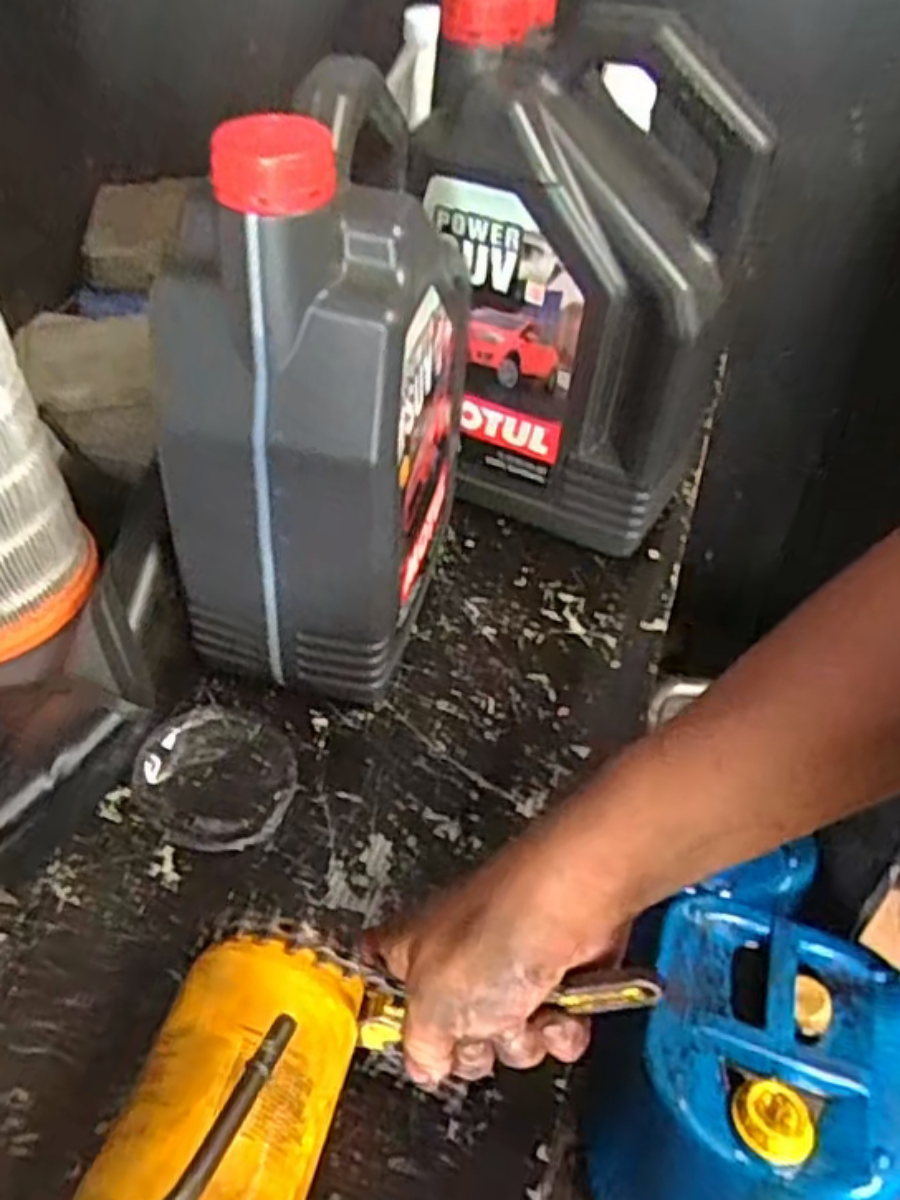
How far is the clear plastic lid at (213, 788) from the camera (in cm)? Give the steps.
Opposite edges: (130, 779), (298, 779)
Actual size ≈ 10.2 cm
Apparent size = 298 - 130 = 168 px
Focal length ≈ 950 px
Depth = focal length · actual size / apparent size = 950 · 10.2 / 168 = 57.7 cm
